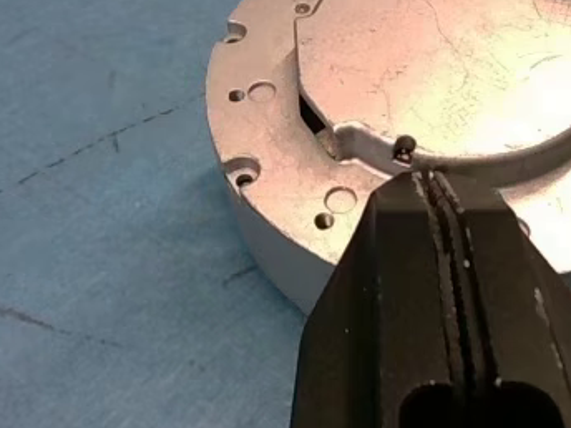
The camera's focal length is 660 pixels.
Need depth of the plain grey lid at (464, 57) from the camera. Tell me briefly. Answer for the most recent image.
The plain grey lid at (464, 57) sits about 4.6 inches away.

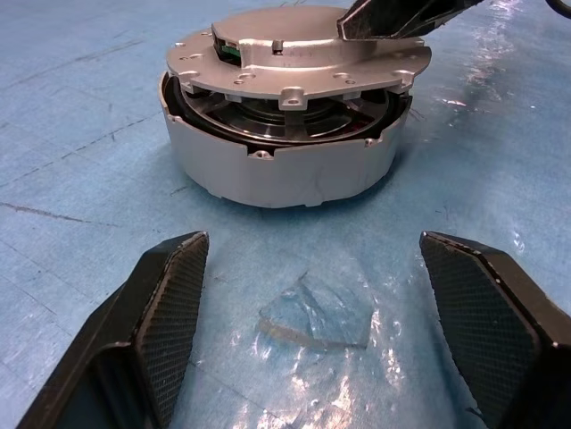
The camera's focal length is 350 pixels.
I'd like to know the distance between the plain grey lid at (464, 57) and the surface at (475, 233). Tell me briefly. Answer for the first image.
About 2.2 inches, straight-line.

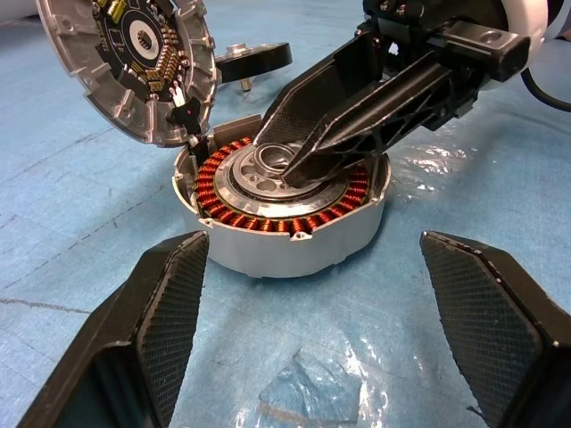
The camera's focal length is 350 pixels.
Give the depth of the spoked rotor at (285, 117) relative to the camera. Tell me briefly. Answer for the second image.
4.4 inches.

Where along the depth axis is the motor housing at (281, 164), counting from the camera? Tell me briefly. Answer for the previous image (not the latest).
Depth: 4.3 inches.

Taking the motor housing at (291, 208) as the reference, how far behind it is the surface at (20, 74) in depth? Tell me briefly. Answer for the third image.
7.8 inches.

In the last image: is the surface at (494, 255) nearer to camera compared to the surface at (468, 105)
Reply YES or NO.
YES.

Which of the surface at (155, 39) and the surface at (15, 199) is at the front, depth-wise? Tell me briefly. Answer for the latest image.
I'd say the surface at (155, 39).

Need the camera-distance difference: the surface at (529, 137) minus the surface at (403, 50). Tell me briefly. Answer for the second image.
Roughly 1.9 inches farther from the camera.

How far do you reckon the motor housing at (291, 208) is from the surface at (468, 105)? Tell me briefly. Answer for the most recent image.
Just about 3.4 inches.

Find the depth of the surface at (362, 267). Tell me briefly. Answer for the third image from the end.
Its depth is about 2.9 inches.

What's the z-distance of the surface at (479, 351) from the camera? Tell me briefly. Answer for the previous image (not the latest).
Estimated at 2.9 inches.

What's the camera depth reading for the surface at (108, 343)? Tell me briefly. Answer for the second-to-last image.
I'd say 2.3 inches.

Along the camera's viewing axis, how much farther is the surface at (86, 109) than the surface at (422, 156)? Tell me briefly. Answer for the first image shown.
About 3.0 inches further away.

